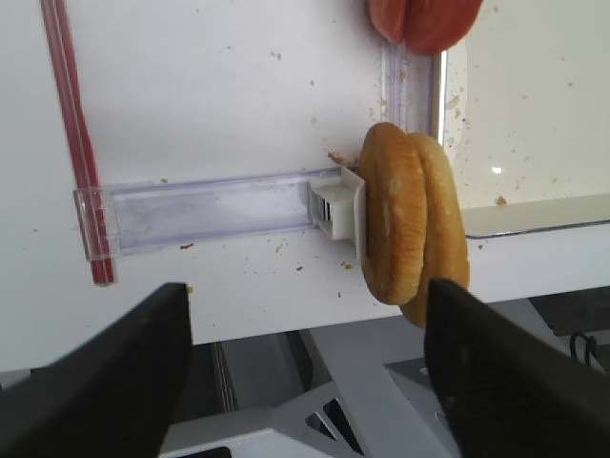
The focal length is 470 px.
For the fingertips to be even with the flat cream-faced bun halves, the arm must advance 6.7cm.
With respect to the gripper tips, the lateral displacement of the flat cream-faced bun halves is 4.2cm to the right.
